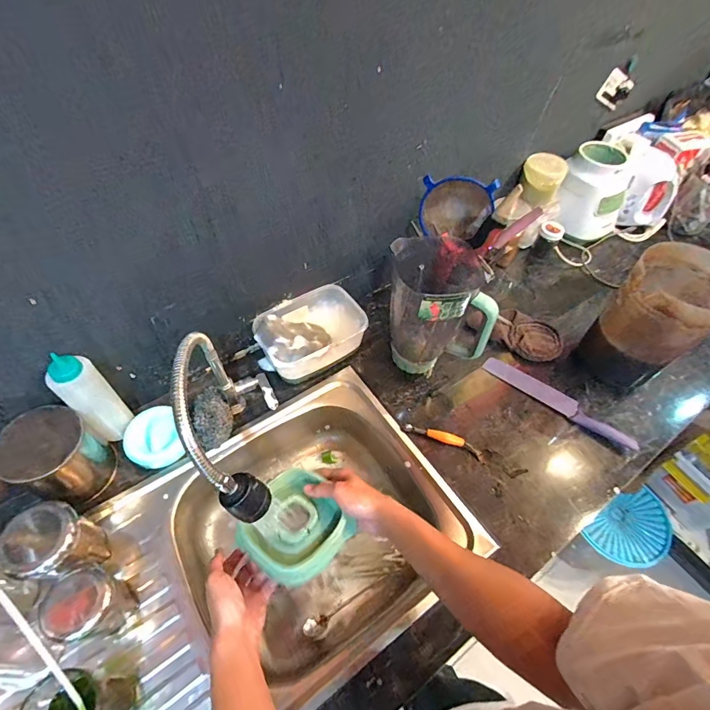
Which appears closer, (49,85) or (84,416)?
(49,85)

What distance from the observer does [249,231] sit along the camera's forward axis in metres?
0.620

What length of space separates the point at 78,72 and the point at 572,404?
2.836 feet

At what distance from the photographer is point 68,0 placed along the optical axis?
0.373 metres

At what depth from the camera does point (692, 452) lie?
1347mm

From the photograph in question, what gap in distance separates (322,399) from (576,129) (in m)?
0.856

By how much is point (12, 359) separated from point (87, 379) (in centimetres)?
8.9

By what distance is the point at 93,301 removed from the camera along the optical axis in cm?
54.7

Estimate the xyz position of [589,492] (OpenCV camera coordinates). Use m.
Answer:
(0.395, 0.232, 0.671)

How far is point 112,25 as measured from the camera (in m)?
0.393

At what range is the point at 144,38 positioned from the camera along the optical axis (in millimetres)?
407

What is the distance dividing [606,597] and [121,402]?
27.76 inches

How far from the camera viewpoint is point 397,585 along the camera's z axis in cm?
64.6

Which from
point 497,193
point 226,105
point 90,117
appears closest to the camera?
point 90,117

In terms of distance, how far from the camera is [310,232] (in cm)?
69.4

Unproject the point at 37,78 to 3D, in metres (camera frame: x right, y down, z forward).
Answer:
(-0.318, -0.276, 0.399)

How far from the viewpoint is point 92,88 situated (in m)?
0.419

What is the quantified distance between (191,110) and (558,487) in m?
0.767

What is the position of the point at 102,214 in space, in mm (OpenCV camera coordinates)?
(-309, -172, 487)

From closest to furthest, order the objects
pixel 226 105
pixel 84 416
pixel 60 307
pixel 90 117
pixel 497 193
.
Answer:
pixel 90 117 → pixel 226 105 → pixel 60 307 → pixel 84 416 → pixel 497 193

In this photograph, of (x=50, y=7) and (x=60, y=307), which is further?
(x=60, y=307)

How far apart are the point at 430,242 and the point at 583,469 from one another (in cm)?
49.7

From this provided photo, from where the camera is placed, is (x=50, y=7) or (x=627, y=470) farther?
(x=627, y=470)
